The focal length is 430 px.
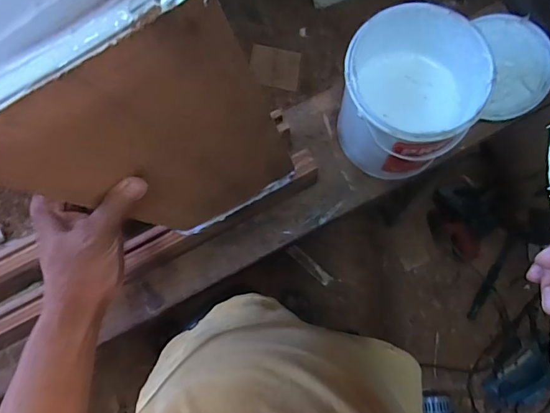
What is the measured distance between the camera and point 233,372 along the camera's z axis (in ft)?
1.030

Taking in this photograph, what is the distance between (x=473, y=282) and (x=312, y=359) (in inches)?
42.61

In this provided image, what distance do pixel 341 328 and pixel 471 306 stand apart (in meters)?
0.409

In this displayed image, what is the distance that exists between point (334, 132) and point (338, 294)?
0.796 metres

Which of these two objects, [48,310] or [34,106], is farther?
[48,310]

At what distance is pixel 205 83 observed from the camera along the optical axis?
10.76 inches

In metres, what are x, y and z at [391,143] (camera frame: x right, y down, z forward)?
(0.153, -0.082, 0.554)

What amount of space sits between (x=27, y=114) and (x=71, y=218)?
15.6 cm

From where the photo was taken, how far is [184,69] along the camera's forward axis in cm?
25.2

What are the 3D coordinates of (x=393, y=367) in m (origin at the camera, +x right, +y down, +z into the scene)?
(0.158, 0.213, 0.552)

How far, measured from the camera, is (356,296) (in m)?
1.363

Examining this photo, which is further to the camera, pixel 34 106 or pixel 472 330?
pixel 472 330

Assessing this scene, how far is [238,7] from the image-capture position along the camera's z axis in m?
1.351

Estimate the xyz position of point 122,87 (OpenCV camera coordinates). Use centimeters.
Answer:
(-8.4, -6.6, 24.1)

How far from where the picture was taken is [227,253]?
688 mm

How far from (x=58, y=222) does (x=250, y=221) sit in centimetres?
36.8

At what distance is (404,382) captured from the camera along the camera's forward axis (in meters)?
0.533

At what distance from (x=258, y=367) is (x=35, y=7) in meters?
0.257

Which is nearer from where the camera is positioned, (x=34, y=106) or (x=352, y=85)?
(x=34, y=106)

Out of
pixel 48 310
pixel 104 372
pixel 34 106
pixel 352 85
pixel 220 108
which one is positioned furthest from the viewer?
pixel 104 372

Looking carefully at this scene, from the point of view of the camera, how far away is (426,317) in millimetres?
1330

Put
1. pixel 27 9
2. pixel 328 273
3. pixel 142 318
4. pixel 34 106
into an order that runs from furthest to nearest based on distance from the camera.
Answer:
pixel 328 273 → pixel 142 318 → pixel 34 106 → pixel 27 9

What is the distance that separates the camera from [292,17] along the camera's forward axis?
1.393m
